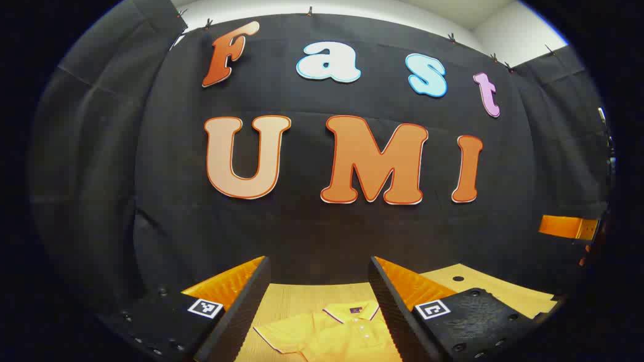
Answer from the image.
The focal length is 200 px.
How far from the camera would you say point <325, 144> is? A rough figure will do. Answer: 62 cm
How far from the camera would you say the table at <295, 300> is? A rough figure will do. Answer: 55 cm
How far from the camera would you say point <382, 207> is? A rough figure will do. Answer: 64 cm
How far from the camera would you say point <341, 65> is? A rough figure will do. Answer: 61 cm
